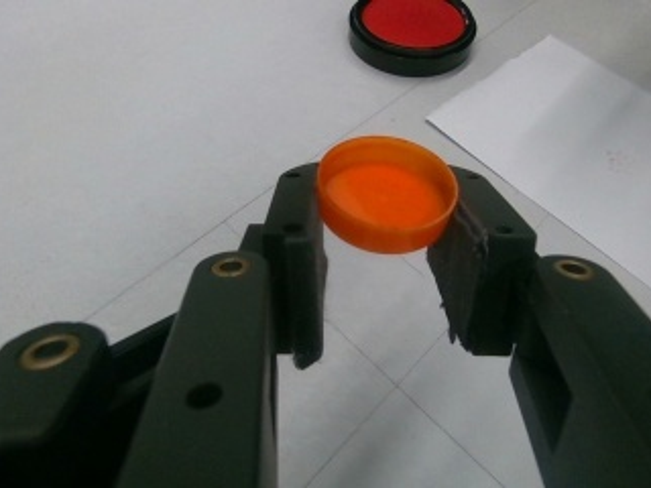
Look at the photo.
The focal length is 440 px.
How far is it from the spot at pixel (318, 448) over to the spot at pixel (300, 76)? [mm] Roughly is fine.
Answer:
The distance is about 176mm.
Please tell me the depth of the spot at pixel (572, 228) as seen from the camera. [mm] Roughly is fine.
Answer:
Looks like 177mm.
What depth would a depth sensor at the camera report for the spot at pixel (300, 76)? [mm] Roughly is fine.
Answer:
Somewhere near 229mm.
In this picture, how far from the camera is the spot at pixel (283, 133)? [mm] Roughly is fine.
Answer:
That's 207mm.
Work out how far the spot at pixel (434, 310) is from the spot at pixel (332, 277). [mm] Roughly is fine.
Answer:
It comes to 39mm.
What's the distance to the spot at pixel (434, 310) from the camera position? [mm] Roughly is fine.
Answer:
Estimated at 159mm.
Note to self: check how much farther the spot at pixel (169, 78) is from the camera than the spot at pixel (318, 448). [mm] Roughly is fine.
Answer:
I'd say 93mm.
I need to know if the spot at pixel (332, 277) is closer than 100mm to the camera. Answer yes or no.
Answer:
No
